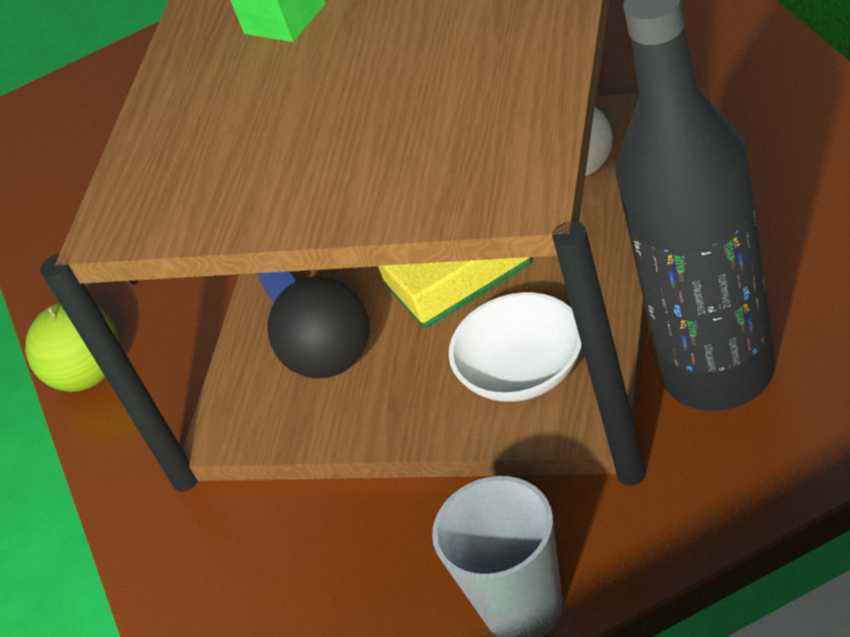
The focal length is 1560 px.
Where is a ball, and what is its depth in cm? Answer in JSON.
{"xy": [318, 327], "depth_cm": 104.5}
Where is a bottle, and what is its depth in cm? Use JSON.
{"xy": [691, 225], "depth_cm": 89.1}
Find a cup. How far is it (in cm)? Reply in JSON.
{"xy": [499, 542], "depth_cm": 94.3}
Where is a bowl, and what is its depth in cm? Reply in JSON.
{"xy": [515, 347], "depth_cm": 106.5}
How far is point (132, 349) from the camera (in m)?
1.190
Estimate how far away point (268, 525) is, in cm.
104.2
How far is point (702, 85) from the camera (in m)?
1.229
